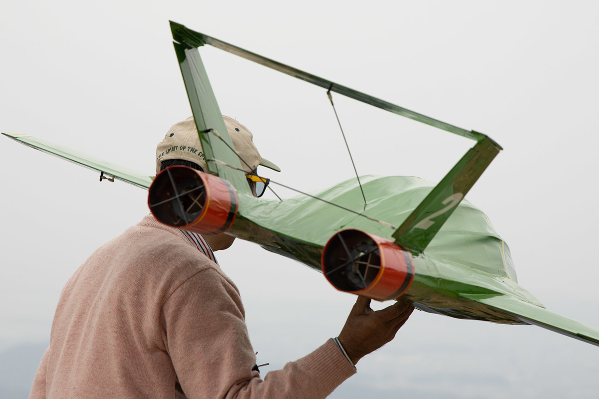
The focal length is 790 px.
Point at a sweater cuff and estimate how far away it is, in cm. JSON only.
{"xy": [330, 365], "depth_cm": 151.0}
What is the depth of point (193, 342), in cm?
149.0
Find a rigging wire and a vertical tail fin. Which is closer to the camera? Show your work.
Rigging wire: at (314, 197), depth ≈ 135.5 cm
Vertical tail fin: at (207, 115), depth ≈ 151.5 cm
Compare the depths: 135.5 < 151.5
Closer: rigging wire
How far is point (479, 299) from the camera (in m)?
1.455
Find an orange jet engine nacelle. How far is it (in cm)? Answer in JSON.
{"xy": [366, 266], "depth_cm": 122.9}
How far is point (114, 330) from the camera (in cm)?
153.9
